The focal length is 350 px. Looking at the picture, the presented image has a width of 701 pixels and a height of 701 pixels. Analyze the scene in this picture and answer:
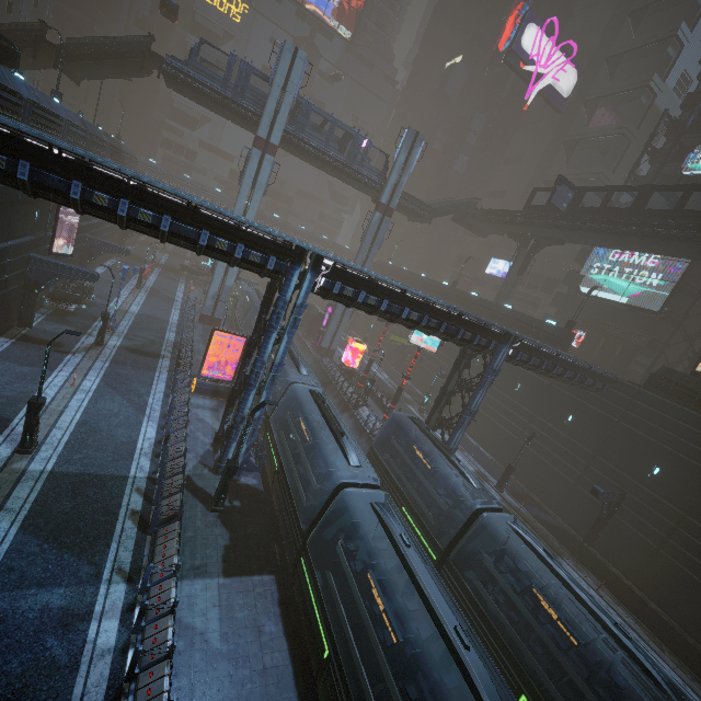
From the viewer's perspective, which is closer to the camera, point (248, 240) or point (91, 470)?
point (248, 240)

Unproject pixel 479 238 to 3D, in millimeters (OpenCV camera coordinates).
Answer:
(24143, -21061, 65750)

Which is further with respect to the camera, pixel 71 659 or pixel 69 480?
pixel 69 480

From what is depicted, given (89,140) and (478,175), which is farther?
(478,175)

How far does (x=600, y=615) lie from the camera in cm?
1141

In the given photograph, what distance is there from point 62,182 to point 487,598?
21325mm

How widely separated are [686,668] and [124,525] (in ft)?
92.5

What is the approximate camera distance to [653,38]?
46719 millimetres

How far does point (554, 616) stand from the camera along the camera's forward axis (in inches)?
461

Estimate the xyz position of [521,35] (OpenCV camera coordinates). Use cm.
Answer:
(2416, -4439, 4941)

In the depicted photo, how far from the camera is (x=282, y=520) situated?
15812mm

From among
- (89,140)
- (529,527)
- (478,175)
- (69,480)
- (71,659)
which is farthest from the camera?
(478,175)

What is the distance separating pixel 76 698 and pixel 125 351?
836 inches

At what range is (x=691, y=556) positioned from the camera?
2153cm

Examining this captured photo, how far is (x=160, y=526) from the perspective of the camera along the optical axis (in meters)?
13.4

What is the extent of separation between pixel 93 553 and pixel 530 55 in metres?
72.0

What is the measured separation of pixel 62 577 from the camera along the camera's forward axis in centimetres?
1096

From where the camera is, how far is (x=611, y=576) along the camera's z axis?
2342 centimetres

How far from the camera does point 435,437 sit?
19750 mm

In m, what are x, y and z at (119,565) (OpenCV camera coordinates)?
(-7.85, 7.33, 11.94)

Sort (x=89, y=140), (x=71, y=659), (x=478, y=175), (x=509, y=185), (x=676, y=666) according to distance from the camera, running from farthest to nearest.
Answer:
(x=478, y=175)
(x=509, y=185)
(x=89, y=140)
(x=676, y=666)
(x=71, y=659)

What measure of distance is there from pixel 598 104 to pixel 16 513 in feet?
247

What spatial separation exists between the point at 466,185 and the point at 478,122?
39.9 feet
